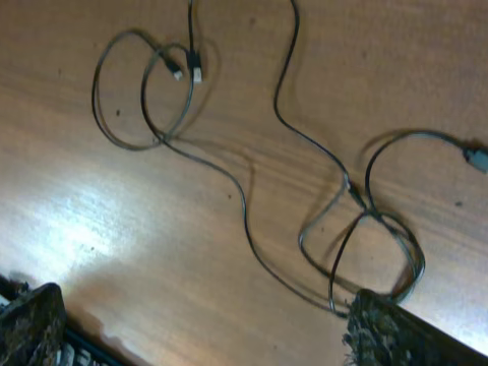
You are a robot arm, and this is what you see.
- Give the straight-line distance between the small plug at x=481, y=158 and the tool tip. Use centimeters.
- About 27.4 centimeters.
